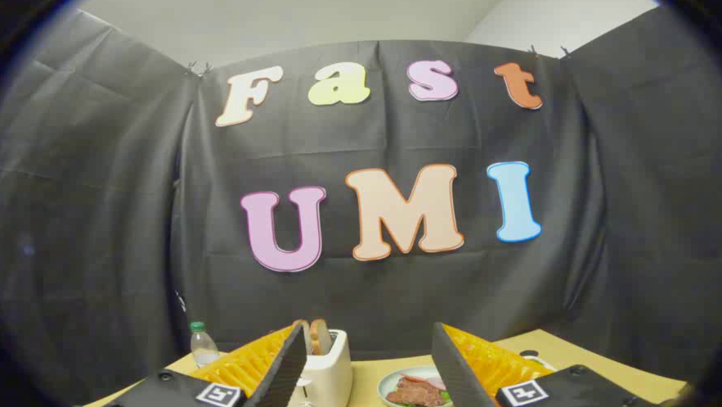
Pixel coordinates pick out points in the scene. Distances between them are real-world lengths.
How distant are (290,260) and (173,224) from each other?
0.520 metres

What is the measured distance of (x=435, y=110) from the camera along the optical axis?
853mm

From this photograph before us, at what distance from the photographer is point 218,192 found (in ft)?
2.823

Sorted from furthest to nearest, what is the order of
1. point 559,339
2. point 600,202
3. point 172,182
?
point 172,182 > point 600,202 > point 559,339

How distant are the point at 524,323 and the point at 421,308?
0.363 meters

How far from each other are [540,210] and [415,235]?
0.441m

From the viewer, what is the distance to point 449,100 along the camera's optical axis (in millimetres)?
856

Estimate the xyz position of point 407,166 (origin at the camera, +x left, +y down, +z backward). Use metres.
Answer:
(-0.145, -0.134, -0.830)

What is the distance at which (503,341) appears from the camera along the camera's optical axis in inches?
25.22

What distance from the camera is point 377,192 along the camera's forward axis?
0.826 m

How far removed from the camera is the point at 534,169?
2.557ft

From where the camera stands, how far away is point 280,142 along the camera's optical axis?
887 mm

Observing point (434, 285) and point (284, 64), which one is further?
point (284, 64)

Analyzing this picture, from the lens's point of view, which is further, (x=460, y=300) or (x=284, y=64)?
(x=284, y=64)

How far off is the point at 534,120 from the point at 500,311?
789mm

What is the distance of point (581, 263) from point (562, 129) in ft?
1.872

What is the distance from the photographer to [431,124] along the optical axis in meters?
0.846

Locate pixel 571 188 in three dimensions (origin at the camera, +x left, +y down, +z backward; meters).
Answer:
(-0.728, -0.076, -0.719)

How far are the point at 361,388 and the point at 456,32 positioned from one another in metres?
2.182

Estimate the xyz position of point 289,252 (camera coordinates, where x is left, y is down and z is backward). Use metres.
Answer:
(0.226, 0.174, -0.811)

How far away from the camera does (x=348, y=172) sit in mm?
846

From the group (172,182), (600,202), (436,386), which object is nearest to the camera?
(436,386)

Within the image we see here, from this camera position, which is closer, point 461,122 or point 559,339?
point 559,339
